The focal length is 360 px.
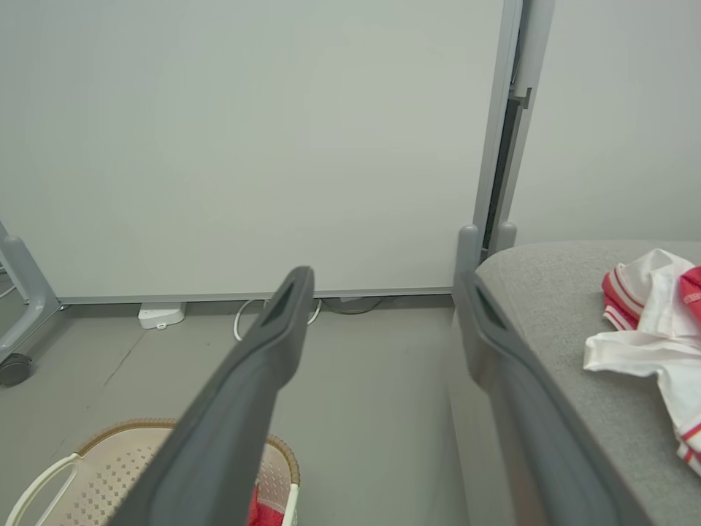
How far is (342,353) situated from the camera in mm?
769

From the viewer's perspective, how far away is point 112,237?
76.2 centimetres

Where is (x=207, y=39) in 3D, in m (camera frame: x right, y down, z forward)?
(-0.219, -0.342, 0.557)

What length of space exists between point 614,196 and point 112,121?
0.939 meters

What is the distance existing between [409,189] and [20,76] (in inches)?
26.42

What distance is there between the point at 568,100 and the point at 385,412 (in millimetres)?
637

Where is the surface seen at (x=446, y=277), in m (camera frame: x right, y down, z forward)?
(0.214, 0.032, 0.787)

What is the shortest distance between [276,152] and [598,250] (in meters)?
0.531

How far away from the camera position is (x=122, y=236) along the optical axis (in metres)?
0.761

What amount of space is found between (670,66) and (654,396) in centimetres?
60.2

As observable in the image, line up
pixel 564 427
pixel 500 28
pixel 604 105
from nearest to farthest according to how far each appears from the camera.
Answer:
pixel 564 427, pixel 500 28, pixel 604 105

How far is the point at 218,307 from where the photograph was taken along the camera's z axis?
3.023ft

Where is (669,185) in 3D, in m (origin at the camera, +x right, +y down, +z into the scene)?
(0.633, -0.154, 0.637)

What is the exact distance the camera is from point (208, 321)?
2.892 ft

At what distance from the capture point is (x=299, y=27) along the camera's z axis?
0.540 metres

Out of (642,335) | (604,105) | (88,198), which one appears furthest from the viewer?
(88,198)

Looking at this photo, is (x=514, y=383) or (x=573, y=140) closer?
(x=514, y=383)

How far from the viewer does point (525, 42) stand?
1.746 feet

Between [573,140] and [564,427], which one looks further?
[573,140]

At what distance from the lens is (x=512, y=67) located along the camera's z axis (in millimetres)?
550

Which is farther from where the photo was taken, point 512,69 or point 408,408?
point 408,408

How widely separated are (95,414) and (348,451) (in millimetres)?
472

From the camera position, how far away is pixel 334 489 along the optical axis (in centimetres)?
54.3
